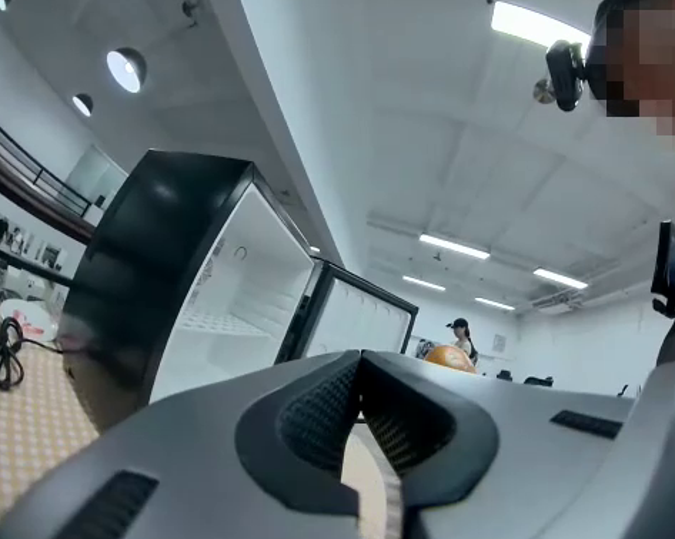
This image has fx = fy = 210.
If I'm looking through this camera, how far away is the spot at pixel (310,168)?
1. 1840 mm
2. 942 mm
1
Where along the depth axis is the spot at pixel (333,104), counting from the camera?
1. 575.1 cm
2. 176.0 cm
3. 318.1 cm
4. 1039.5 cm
2
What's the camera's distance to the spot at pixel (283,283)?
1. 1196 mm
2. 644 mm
2
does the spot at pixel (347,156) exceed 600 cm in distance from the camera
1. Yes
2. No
2
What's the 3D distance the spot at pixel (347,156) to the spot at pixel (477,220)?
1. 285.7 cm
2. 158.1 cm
1
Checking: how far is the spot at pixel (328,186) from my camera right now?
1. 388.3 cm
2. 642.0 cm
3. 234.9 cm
3
